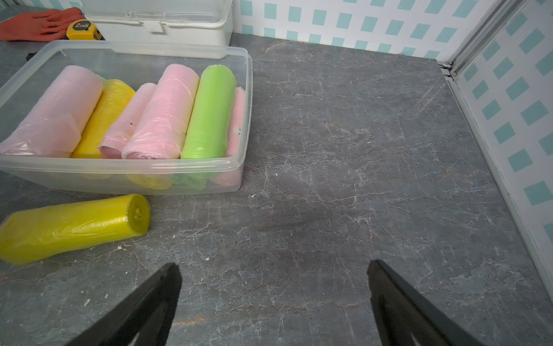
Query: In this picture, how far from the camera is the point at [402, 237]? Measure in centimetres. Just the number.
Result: 26.6
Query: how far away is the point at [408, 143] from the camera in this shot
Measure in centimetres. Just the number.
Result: 34.7
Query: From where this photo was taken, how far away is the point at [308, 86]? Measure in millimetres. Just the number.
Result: 410
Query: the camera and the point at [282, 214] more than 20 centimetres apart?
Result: yes
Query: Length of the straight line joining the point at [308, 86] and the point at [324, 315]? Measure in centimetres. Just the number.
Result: 36.9
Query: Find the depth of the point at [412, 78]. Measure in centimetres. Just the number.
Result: 44.3
